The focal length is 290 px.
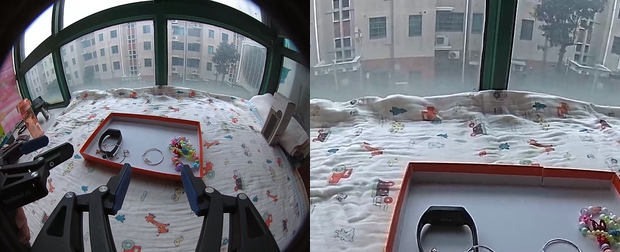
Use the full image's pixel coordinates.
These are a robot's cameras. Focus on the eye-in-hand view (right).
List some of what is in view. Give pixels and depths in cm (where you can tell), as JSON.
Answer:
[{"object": "black wristband", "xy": [446, 216], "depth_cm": 31.2}, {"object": "colourful bead bracelet", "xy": [616, 242]}]

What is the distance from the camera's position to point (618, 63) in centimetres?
62.1

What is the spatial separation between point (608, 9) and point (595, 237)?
1.627ft

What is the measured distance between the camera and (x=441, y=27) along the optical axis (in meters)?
0.54

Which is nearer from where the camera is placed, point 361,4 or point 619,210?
point 619,210

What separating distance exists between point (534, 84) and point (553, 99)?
0.172 ft

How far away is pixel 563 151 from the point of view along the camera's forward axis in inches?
18.97

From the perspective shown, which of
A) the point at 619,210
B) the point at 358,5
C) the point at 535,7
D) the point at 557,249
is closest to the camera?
the point at 557,249

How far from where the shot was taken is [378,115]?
54.2cm

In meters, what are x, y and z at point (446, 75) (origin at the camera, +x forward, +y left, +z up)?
(0.586, 0.037, 0.102)

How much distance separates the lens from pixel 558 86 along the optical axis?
0.63 meters

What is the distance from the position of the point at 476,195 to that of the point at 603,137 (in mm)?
314

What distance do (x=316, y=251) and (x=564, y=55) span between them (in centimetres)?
57.8

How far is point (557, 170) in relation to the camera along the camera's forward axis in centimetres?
38.7

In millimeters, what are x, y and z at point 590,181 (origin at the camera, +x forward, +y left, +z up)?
(390, -182, -75)

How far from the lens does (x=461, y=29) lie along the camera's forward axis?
21.58 inches

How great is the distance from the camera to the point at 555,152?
475 millimetres

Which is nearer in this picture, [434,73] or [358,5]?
[358,5]
